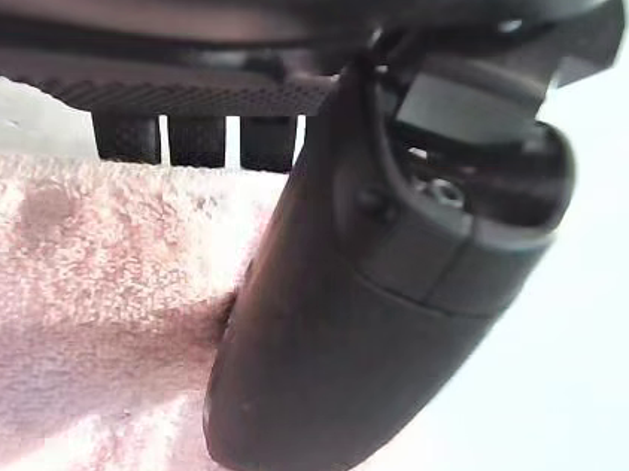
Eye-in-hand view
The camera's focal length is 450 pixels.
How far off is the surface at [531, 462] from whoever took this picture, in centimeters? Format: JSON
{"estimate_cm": 25.6}

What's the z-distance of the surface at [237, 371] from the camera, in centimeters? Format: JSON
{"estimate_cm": 8.5}

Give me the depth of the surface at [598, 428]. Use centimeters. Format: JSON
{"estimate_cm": 27.1}

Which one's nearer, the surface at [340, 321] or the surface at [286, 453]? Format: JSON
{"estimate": "surface at [340, 321]"}

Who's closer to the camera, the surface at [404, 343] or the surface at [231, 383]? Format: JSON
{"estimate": "surface at [404, 343]"}

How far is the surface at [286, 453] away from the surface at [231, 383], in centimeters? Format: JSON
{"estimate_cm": 1.6}

